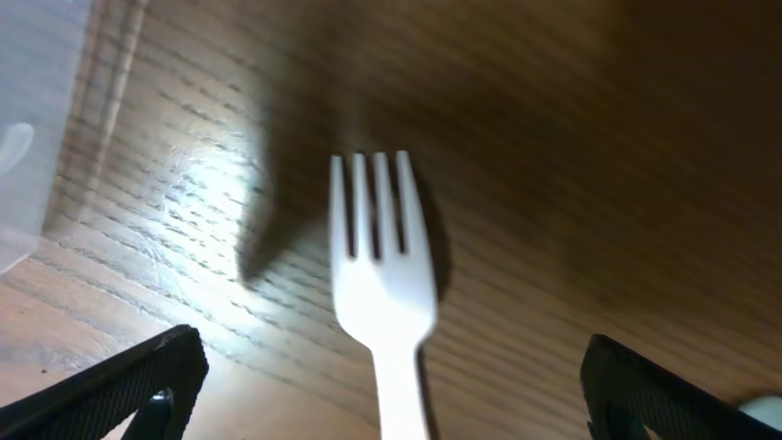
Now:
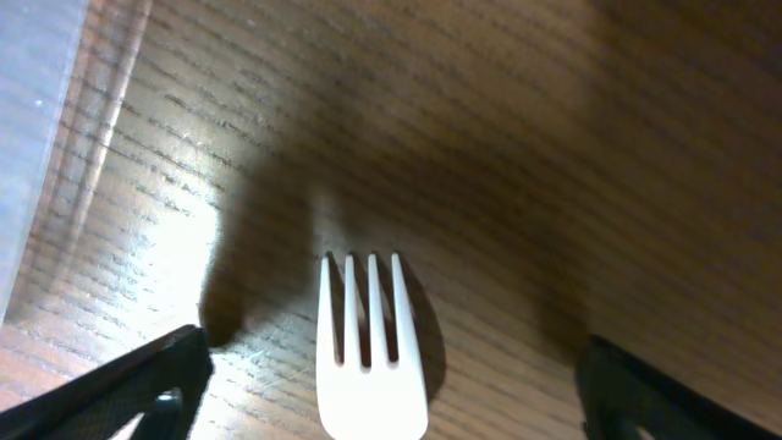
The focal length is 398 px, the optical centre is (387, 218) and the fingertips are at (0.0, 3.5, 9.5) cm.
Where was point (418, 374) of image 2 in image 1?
[426, 264]
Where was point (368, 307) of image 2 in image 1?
[377, 204]
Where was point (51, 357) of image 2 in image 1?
[82, 268]
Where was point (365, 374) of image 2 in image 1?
[376, 267]
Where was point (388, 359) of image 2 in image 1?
[398, 250]
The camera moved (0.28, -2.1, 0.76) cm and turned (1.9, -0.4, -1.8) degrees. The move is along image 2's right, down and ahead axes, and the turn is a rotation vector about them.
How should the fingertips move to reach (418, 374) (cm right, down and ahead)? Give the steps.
In image 1: (426, 264)
Lens distortion: small
Without the rotation = (426, 264) rotated by (-1.9, 0.4, 1.8) degrees = (427, 279)
Shift in y = 279 - 374 = -95 px
Pixels from centre = 279 - 218 = 61 px
Depth = (focal length * move down - pixels from centre * move ahead) / shift = (398 * (-2.1) - 61 * 0.76) / (-95) = (-835.8 - 46.36) / (-95) = -882.16 / (-95) = 9.3 cm
Right of the camera = (x - centre x) * depth / focal length = (418 - 387) * 9.3 / 398 = 0.7 cm
Down from the camera = (y - centre y) * depth / focal length = (374 - 218) * 9.3 / 398 = 3.6 cm
Offset = (right, down, depth) - fingertips = (0.7, 3.6, 9.3) - (0.0, 3.5, 9.5) = (0.7, 0.1, -0.2) cm
Would the fingertips close on that exact spot? yes
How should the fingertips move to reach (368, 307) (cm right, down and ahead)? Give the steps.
In image 1: (377, 204)
Lens distortion: small
Without the rotation = (377, 204) rotated by (-1.9, 0.4, 1.8) degrees = (380, 217)
Shift in y = 217 - 307 = -90 px
Pixels from centre = 217 - 218 = -1 px
Depth = (focal length * move down - pixels from centre * move ahead) / shift = (398 * (-2.1) - (-1) * 0.76) / (-90) = (-835.8 - (-0.76)) / (-90) = -835.04 / (-90) = 9.3 cm
Right of the camera = (x - centre x) * depth / focal length = (368 - 387) * 9.3 / 398 = -0.4 cm
Down from the camera = (y - centre y) * depth / focal length = (307 - 218) * 9.3 / 398 = 2.1 cm
Offset = (right, down, depth) - fingertips = (-0.4, 2.1, 9.3) - (0.0, 3.5, 9.5) = (-0.4, -1.4, -0.2) cm
Would the fingertips close on that exact spot? maybe
